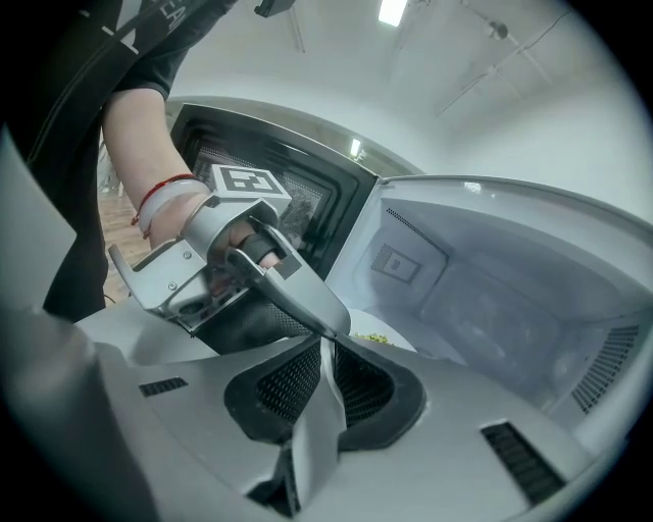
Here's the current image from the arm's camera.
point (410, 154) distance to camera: 1.74 metres
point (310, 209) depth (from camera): 0.23 metres
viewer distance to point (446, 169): 1.70 metres
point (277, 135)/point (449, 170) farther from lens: point (449, 170)
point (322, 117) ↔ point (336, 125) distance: 0.22 metres
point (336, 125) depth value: 1.75 metres
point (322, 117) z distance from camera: 1.69 metres
